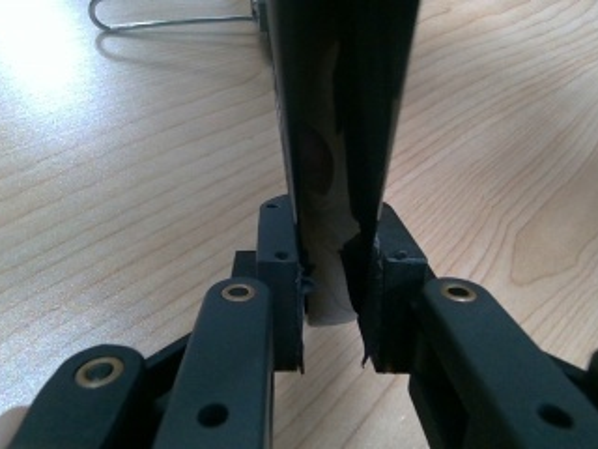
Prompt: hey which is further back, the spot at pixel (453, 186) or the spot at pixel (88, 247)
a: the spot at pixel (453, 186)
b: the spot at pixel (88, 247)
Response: a

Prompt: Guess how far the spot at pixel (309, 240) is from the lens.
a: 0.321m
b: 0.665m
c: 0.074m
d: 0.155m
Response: c

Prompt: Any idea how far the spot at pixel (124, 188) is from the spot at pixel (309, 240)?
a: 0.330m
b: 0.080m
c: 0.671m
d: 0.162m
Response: b

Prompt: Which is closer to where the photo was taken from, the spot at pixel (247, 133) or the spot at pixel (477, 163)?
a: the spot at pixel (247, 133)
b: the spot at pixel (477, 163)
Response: a

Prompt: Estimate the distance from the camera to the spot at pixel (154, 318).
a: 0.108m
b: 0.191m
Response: a

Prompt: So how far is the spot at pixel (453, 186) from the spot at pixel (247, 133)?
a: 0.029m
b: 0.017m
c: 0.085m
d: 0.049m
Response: c

